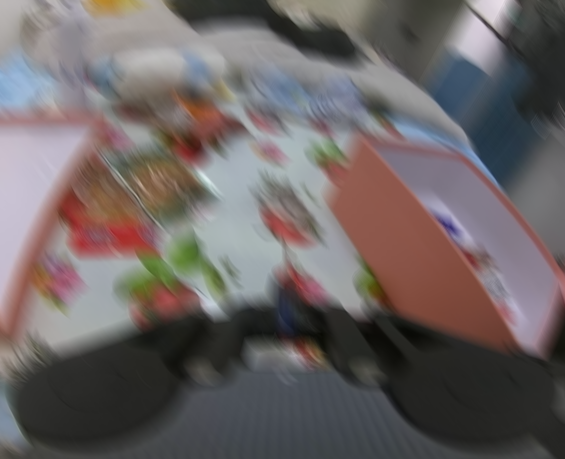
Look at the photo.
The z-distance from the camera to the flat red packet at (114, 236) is 26.4 cm.
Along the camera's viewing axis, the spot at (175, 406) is 4.7 cm out.
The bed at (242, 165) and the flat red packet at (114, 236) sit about 21.4 cm from each other.
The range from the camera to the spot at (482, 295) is 20.2 cm.
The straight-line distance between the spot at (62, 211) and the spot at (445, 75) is 210.3 cm.
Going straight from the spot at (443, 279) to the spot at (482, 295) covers 4.8 cm.
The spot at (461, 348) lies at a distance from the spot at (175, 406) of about 7.4 cm.
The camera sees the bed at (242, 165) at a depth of 40.7 cm.
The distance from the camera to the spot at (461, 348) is 6.1 cm.
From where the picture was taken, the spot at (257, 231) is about 33.3 cm away.
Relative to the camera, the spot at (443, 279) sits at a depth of 24.3 cm.
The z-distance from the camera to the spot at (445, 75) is 145.9 cm.
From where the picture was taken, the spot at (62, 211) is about 25.4 cm away.
